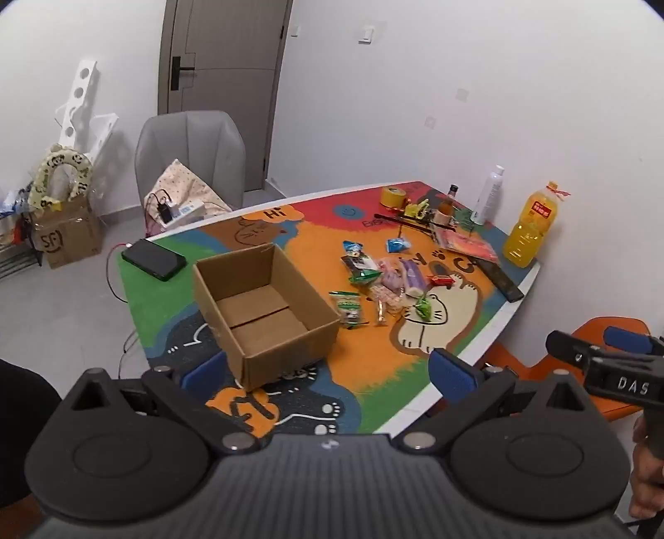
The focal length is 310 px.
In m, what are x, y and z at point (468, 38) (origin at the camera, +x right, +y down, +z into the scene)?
(0.571, -0.976, 0.879)

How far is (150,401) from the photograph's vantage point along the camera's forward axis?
80mm

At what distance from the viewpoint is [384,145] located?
1.44 m

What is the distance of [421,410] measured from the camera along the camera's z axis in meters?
0.46

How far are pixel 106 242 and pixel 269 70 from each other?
1663 millimetres

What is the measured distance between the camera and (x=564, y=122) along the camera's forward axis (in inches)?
29.02

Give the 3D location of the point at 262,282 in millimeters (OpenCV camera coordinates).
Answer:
(-128, 10, 594)

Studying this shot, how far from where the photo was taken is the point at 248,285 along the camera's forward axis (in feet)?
1.88

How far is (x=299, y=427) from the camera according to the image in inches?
15.93

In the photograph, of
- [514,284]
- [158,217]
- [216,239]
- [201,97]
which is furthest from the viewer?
[201,97]

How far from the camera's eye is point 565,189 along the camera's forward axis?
32.35 inches

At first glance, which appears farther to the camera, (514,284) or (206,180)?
(206,180)

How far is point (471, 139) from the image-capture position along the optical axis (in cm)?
106.7

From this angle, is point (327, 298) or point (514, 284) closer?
point (327, 298)

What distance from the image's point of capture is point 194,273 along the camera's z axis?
0.46 m

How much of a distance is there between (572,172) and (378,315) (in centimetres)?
89.7

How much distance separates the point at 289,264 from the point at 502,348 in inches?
35.50

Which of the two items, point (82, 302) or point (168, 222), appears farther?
point (82, 302)

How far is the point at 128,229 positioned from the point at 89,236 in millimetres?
366

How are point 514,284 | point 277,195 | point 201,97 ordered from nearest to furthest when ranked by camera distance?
1. point 514,284
2. point 201,97
3. point 277,195

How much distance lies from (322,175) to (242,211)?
118.6cm

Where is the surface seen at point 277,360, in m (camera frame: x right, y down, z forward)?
(-0.071, 0.114, 0.411)

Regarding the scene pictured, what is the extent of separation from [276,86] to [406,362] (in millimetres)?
2218
